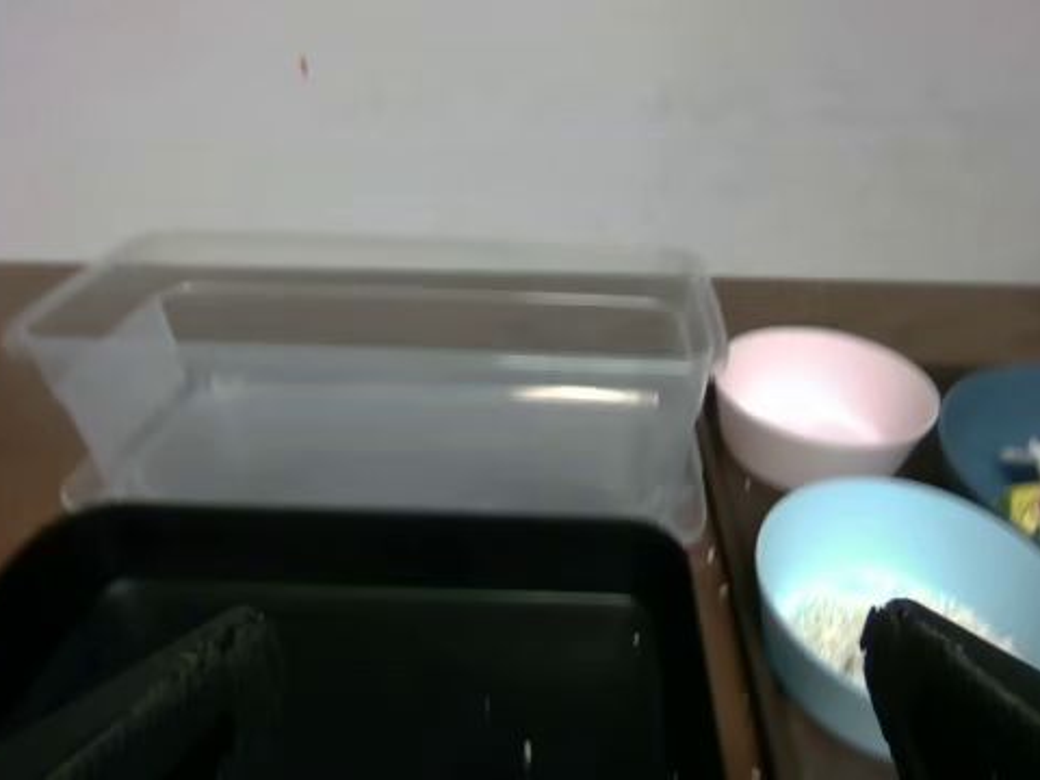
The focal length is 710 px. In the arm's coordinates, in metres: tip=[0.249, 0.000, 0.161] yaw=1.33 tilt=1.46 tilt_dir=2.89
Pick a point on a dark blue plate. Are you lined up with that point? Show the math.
Dark blue plate: at (1017, 404)
Going straight down, the gripper lands: below the picture
Error right in the picture ≈ 0.271 m
Error up in the picture ≈ 0.280 m
Picture right, in the arm's axes = (cos(yaw), sin(yaw)) = (cos(1.33), sin(1.33)) = (0.238, 0.971)
Picture up, in the arm's axes = (-sin(yaw), cos(yaw)) = (-0.971, 0.238)
Move = error right × picture right + error up × picture up = 0.271 × (0.238, 0.971) + 0.280 × (-0.971, 0.238) = (-0.207, 0.330) m
New position = tip + move = (0.249, 0.000) + (-0.207, 0.330) = (0.042, 0.330) m
Distance to move = √((-0.207)² + 0.330²) = 0.390 m
Lined up (within 0.02 m)? 0.390 ≥ 0.02, so no
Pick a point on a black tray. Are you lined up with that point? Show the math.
Black tray: at (486, 635)
Going straight down, the gripper lands: below the picture
Error right in the picture ≈ -0.025 m
Error up in the picture ≈ 0.135 m
Picture right, in the arm's axes = (cos(yaw), sin(yaw)) = (cos(1.33), sin(1.33)) = (0.238, 0.971)
Picture up, in the arm's axes = (-sin(yaw), cos(yaw)) = (-0.971, 0.238)
Move = error right × picture right + error up × picture up = -0.025 × (0.238, 0.971) + 0.135 × (-0.971, 0.238) = (-0.137, 0.008) m
New position = tip + move = (0.249, 0.000) + (-0.137, 0.008) = (0.112, 0.008) m
Distance to move = √((-0.137)² + 0.008²) = 0.137 m
Lined up (within 0.02 m)? 0.137 ≥ 0.02, so no
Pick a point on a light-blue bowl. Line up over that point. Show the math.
Light-blue bowl: at (861, 527)
Going straight down, the gripper lands: below the picture
Error right in the picture ≈ 0.142 m
Error up in the picture ≈ 0.175 m
Picture right, in the arm's axes = (cos(yaw), sin(yaw)) = (cos(1.33), sin(1.33)) = (0.238, 0.971)
Picture up, in the arm's axes = (-sin(yaw), cos(yaw)) = (-0.971, 0.238)
Move = error right × picture right + error up × picture up = 0.142 × (0.238, 0.971) + 0.175 × (-0.971, 0.238) = (-0.136, 0.180) m
New position = tip + move = (0.249, 0.000) + (-0.136, 0.180) = (0.113, 0.180) m
Distance to move = √((-0.136)² + 0.180²) = 0.226 m
Lined up before moving (within 0.02 m)? 0.226 ≥ 0.02, so no
